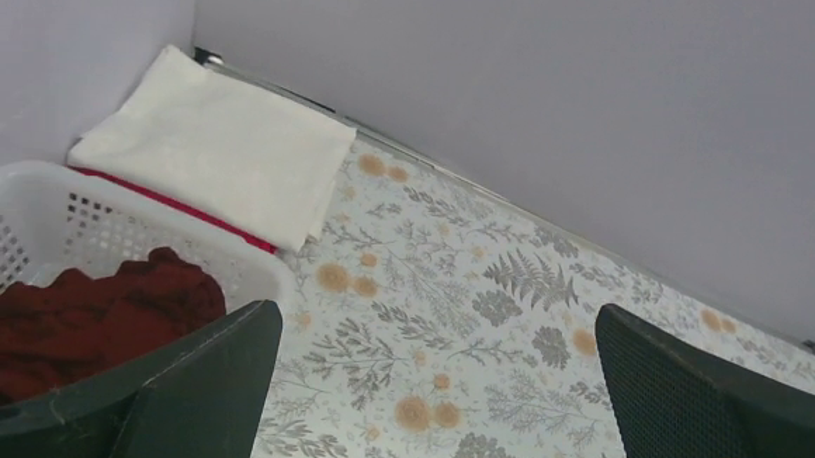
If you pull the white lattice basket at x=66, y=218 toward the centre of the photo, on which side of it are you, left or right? right
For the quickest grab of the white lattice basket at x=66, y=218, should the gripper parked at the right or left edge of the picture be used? left
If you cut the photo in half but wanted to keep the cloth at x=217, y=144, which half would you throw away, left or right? right
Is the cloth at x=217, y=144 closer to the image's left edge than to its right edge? yes
